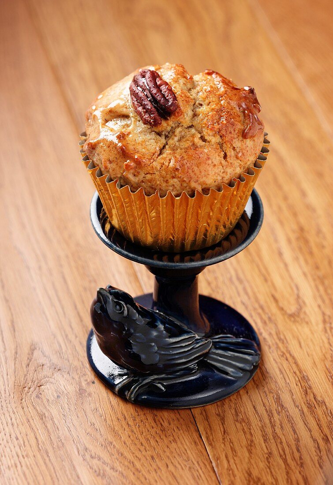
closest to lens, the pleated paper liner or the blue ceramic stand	the pleated paper liner
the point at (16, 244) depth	45.3 centimeters
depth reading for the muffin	33.0 centimeters
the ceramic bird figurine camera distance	36.4 centimeters
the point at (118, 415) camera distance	37.0 centimeters
